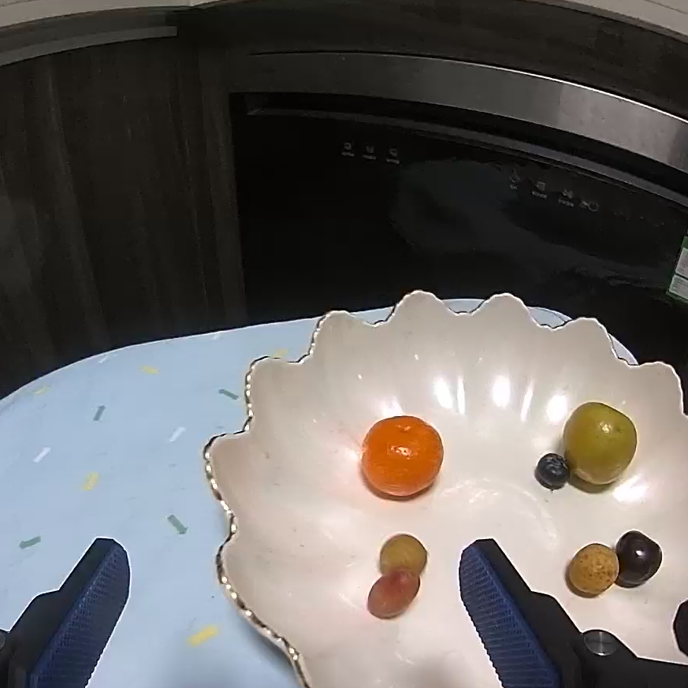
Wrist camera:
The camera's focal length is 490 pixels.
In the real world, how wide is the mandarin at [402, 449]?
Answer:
1.7 inches
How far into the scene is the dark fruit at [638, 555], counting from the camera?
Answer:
7.6 inches
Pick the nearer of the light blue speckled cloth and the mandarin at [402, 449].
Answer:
the mandarin
